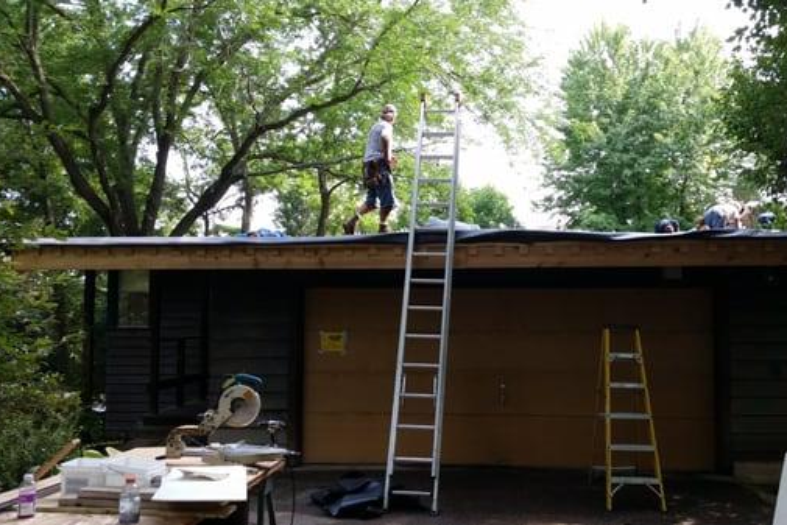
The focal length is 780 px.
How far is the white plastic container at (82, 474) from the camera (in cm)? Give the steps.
Edges: (60, 476), (104, 476)
True size ≈ 20.4 cm
Apparent size = 104 − 60 = 44 px
Depth = focal length × true size / apparent size = 780 × 20.4 / 44 = 361.6 cm
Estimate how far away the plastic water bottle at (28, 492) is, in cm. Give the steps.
Edges: (29, 472), (25, 517)
True size ≈ 19.8 cm
Apparent size = √((29 − 25)² + (517 − 472)²) = 45 px
Depth = focal length × true size / apparent size = 780 × 19.8 / 45 = 343.2 cm
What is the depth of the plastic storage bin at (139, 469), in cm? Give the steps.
Edges: (104, 467), (166, 470)
True size ≈ 29.1 cm
Apparent size = √((166 − 104)² + (470 − 467)²) = 62 px
Depth = focal length × true size / apparent size = 780 × 29.1 / 62 = 366.1 cm
